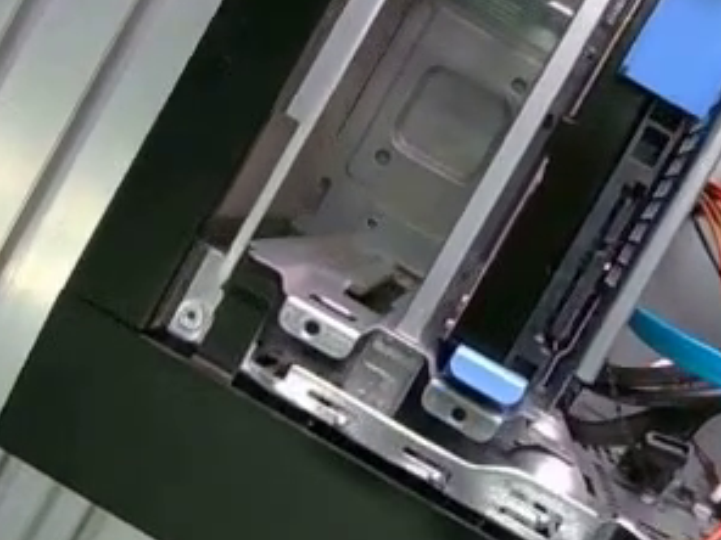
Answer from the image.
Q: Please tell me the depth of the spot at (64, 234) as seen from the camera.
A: 38.5 centimetres
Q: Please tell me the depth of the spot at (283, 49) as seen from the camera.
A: 19.0 centimetres
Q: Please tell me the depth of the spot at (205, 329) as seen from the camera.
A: 20.3 centimetres
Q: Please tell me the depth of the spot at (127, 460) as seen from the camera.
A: 20.0 centimetres
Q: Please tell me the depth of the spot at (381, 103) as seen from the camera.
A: 35.6 centimetres
